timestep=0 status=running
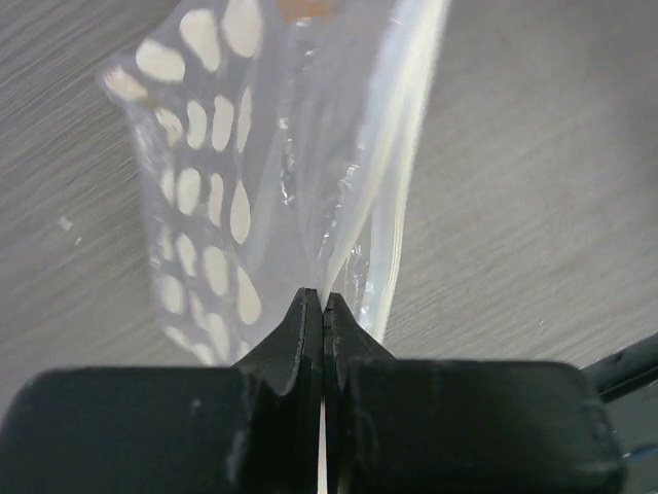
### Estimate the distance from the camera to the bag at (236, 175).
Looks like 34.6 centimeters.

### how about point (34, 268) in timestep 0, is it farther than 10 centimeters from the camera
Yes

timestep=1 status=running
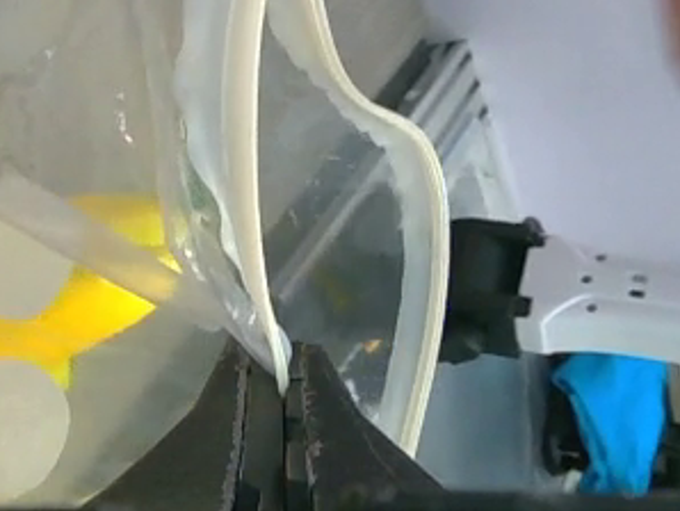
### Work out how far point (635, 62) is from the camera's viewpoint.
The depth is 78.5 centimeters.

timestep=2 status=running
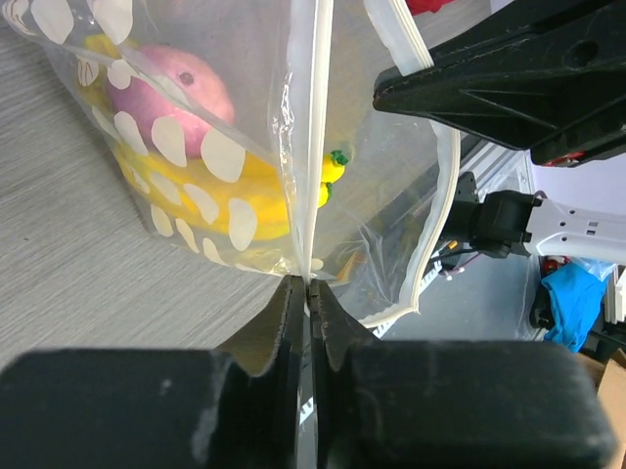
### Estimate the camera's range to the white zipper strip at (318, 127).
That's 13.8 centimeters.

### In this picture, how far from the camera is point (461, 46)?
Somewhere near 15.3 centimeters.

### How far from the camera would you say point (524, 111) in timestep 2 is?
Somewhere near 16.6 centimeters.

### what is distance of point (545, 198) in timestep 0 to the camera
Point (545, 198) in timestep 0 sits about 33.2 centimeters away.

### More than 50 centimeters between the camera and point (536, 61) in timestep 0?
No

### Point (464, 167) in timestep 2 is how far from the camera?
It's 63.3 centimeters away.

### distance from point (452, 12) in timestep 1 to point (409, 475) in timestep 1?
About 78.0 centimeters apart.

